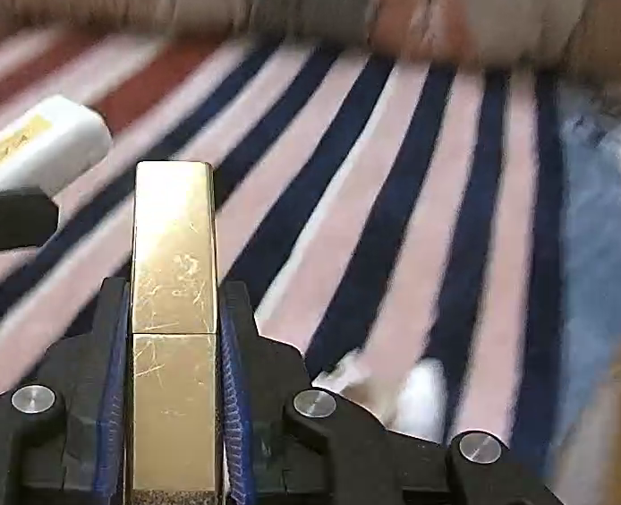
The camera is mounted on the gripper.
Would the gold rectangular case seen at 173,353 be farther from the viewpoint than the surface at 233,42? No
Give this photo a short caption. A robot gripper works above a striped cloth with a few objects lying on it.
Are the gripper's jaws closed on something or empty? The jaws are closed on an object.
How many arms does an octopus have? An octopus has eight arms.
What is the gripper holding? A shiny gold rectangular object
